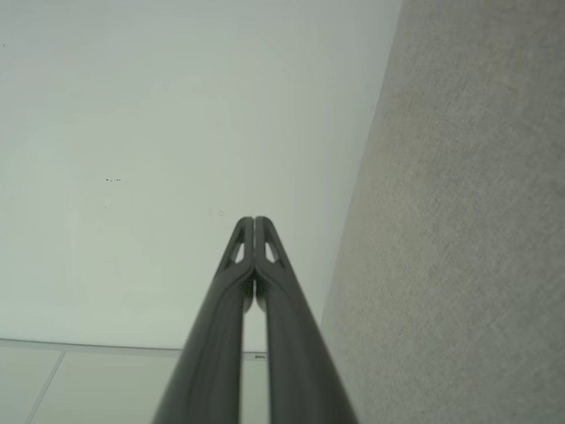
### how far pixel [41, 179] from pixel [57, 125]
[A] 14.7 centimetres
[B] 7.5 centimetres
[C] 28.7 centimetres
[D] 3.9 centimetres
[A]

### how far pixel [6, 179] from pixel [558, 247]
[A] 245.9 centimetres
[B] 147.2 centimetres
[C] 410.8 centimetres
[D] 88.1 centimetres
[D]

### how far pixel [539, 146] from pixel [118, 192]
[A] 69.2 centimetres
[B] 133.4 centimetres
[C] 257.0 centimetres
[A]

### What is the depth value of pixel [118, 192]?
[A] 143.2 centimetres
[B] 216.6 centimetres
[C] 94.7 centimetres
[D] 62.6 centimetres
[D]

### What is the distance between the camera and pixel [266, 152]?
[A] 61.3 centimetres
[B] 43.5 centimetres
[A]

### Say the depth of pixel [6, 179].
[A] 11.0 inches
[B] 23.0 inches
[B]

